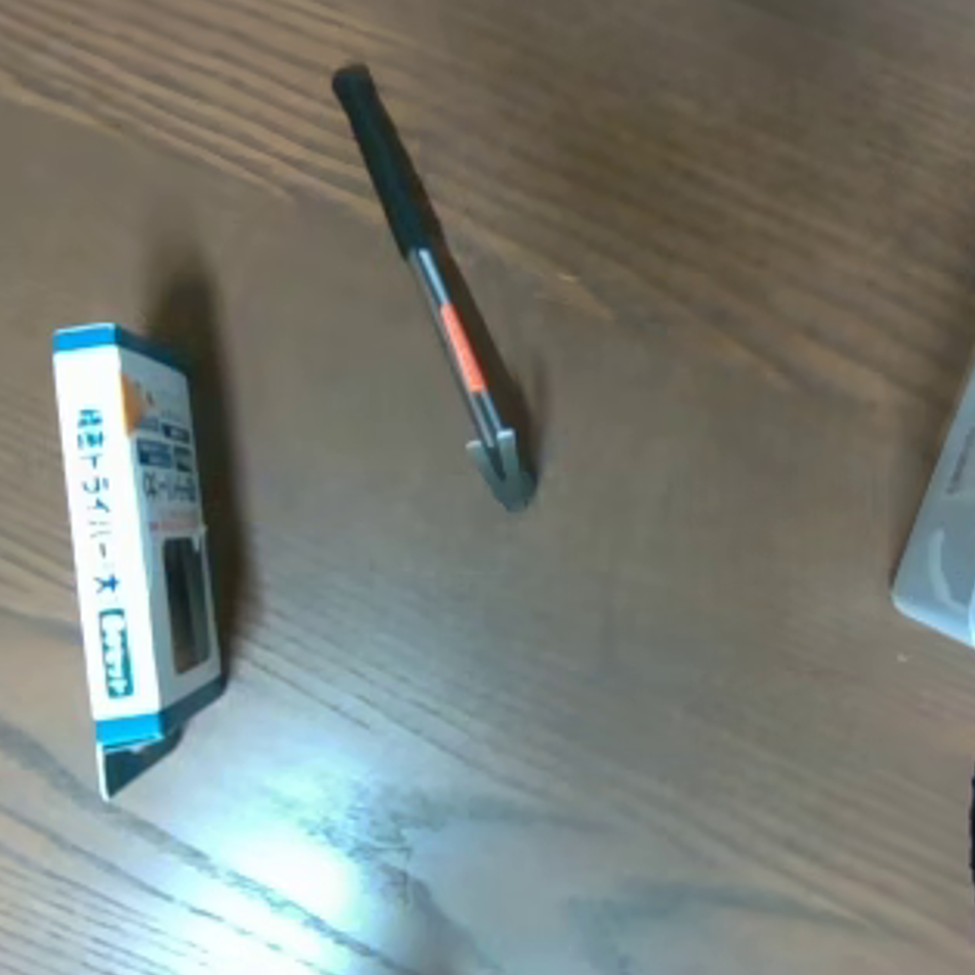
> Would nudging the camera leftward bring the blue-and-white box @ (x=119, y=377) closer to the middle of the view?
Yes.
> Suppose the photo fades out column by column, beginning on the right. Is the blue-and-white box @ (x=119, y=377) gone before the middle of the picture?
No.
